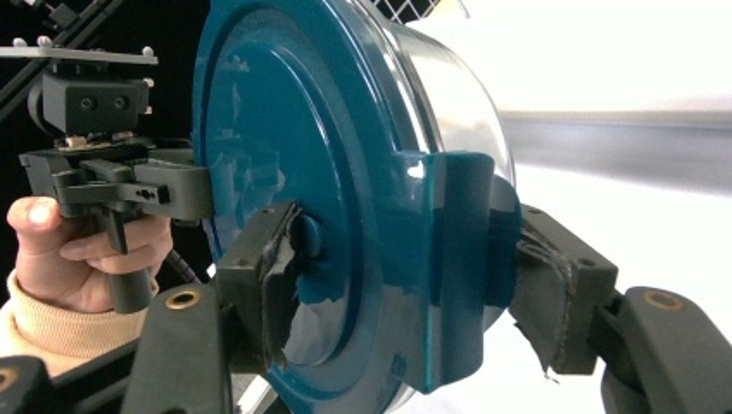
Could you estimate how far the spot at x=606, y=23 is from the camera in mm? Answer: 306 millimetres.
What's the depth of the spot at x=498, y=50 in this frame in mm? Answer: 383 millimetres.
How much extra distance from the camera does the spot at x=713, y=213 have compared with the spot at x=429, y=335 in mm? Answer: 121 millimetres.
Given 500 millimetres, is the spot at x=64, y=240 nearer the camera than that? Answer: Yes.
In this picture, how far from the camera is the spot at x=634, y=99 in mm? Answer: 244 millimetres.
